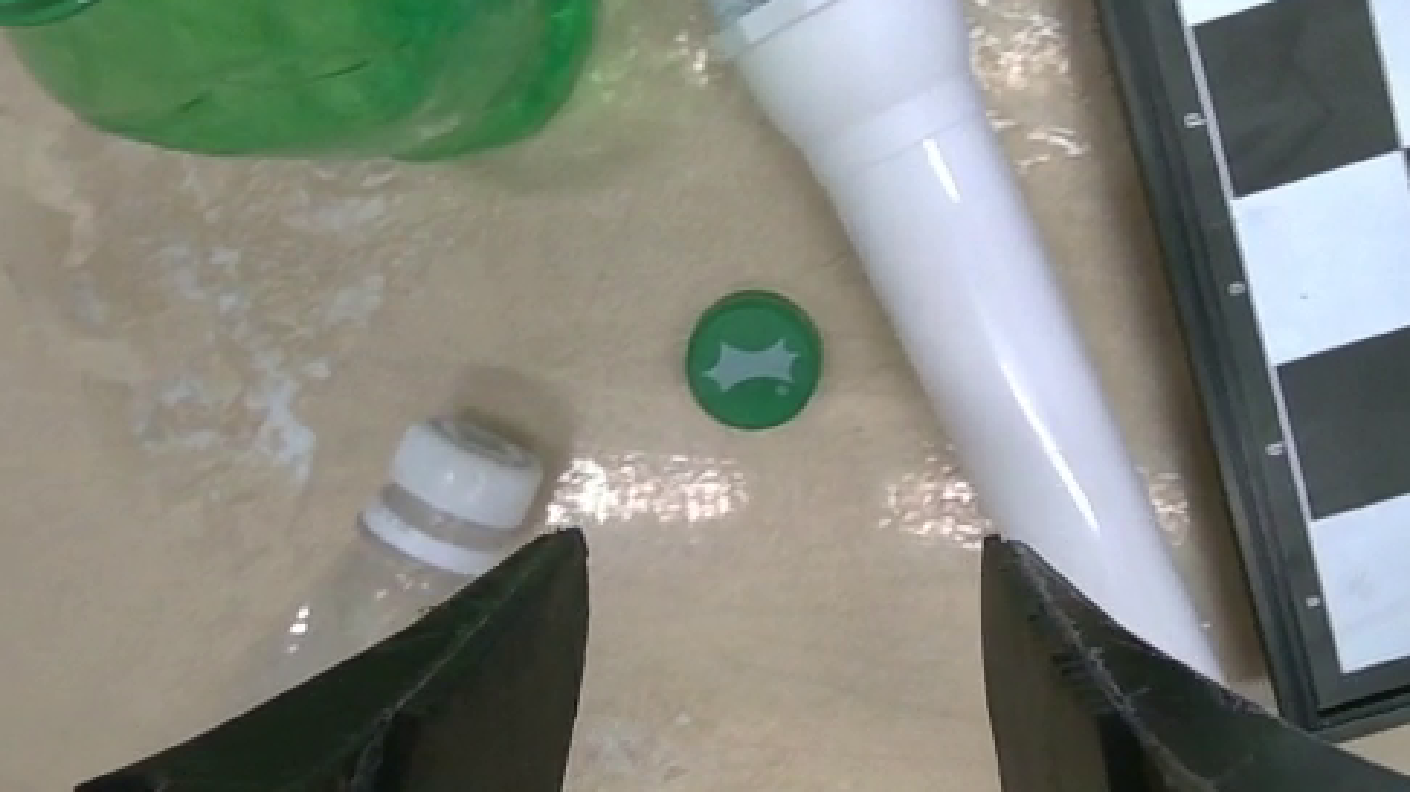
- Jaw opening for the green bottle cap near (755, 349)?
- roughly 1.1 in
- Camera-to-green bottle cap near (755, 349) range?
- roughly 9.5 in
